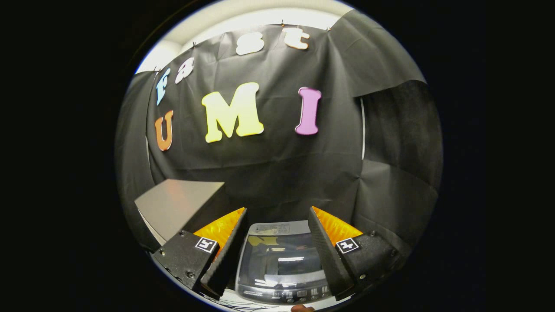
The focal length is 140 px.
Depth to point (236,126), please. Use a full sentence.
The camera sees point (236,126) at a depth of 677 mm.
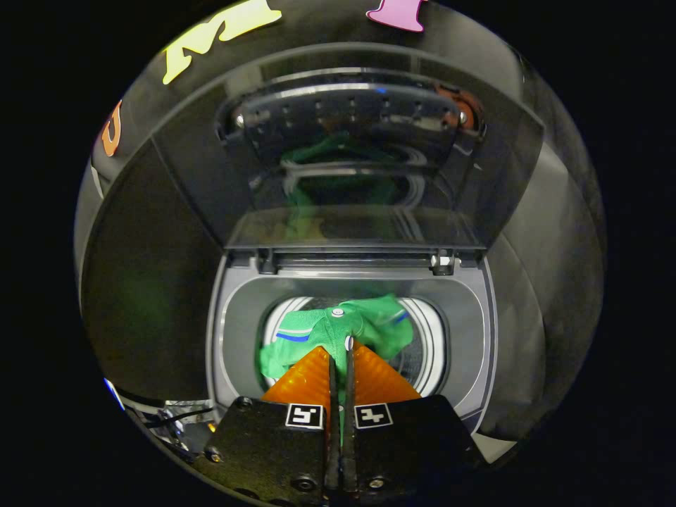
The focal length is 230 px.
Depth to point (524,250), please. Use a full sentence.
The camera sees point (524,250) at a depth of 408 mm.
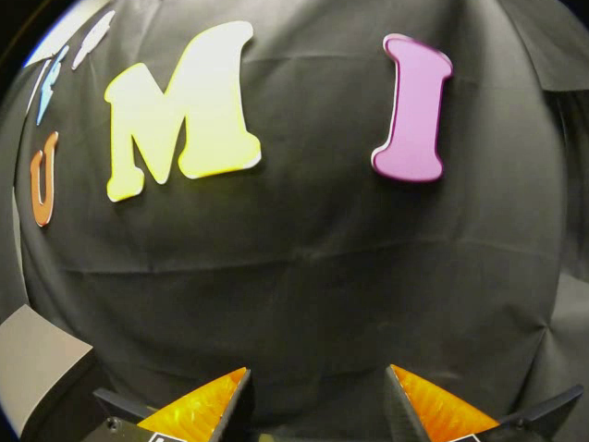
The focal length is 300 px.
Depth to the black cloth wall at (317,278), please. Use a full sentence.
The camera sees the black cloth wall at (317,278) at a depth of 471 mm.
